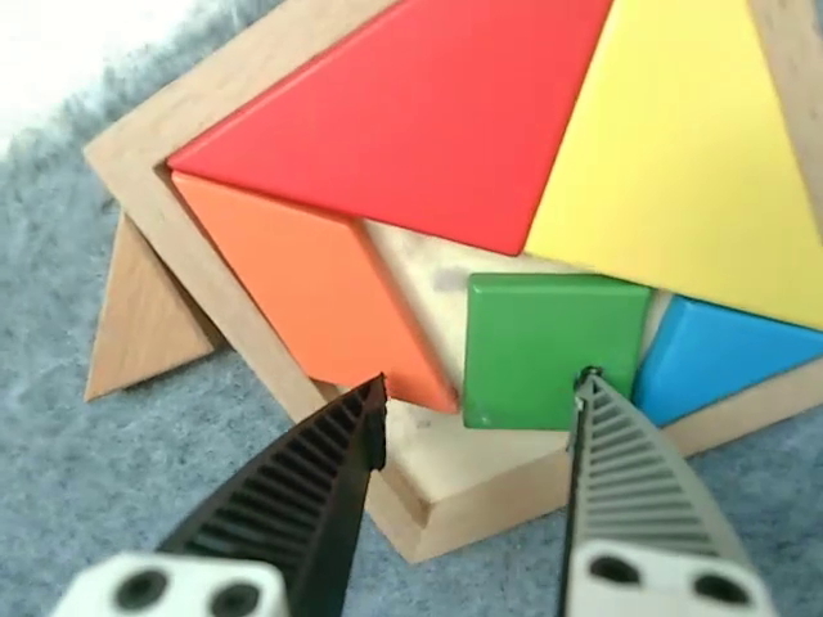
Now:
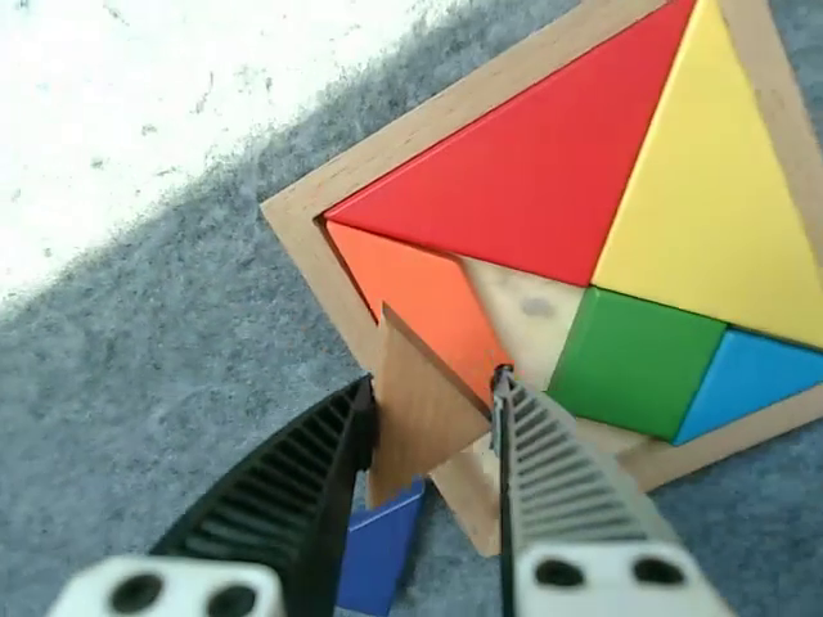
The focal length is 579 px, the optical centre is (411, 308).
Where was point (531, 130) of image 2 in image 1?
[437, 39]
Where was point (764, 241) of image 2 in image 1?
[759, 192]
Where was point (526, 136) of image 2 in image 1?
[431, 49]
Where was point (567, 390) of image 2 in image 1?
[500, 381]
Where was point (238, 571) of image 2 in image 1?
on the gripper
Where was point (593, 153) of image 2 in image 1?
[525, 72]
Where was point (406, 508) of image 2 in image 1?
hidden
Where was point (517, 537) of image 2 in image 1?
on the gripper
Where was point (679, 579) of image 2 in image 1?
on the gripper
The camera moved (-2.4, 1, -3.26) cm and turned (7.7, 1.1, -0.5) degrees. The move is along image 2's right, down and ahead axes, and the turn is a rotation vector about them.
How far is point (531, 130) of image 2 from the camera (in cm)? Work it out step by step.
Match in image 1: (437, 39)
Lens distortion: small
Without the rotation = (437, 39) rotated by (-7.7, -1.1, 0.5) degrees = (427, 129)
Disparity in x = 427 - 531 = -104 px
Pixels from centre = 427 - 411 = 16 px
Depth = (focal length * move right - pixels from centre * move ahead) / disparity = (579 * (-2.4) - 16 * (-3.26)) / (-104) = (-1389.6 - (-52.16)) / (-104) = -1337.44 / (-104) = 12.9 cm
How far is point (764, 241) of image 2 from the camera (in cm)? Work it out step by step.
Match in image 1: (759, 192)
Lens distortion: small
Without the rotation = (759, 192) rotated by (-7.7, -1.1, 0.5) degrees = (739, 275)
Disparity in y = 275 - 241 = 34 px
Pixels from centre = 275 - 308 = -33 px
Depth = (focal length * move down - pixels from centre * move ahead) / disparity = (579 * 1 - (-33) * (-3.26)) / 34 = (579 - 107.58) / 34 = 471.42 / 34 = 13.9 cm
